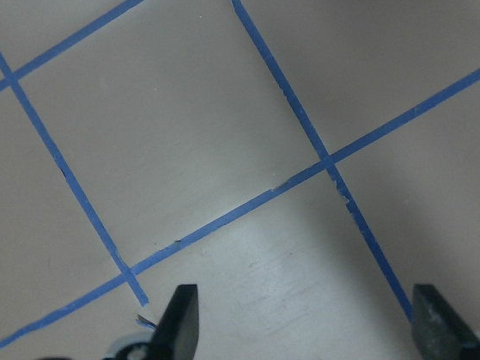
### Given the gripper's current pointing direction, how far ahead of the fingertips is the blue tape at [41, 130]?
26.4 centimetres forward.

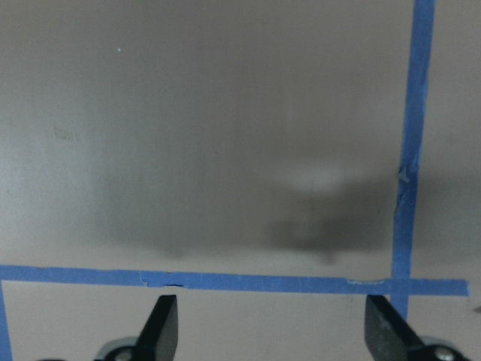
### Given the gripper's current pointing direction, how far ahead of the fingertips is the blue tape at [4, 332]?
5.3 centimetres forward.

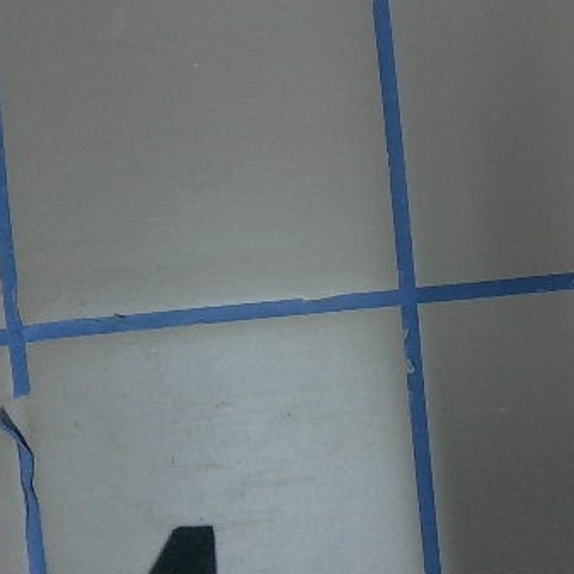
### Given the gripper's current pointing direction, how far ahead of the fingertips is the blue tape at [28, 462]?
31.3 centimetres forward.

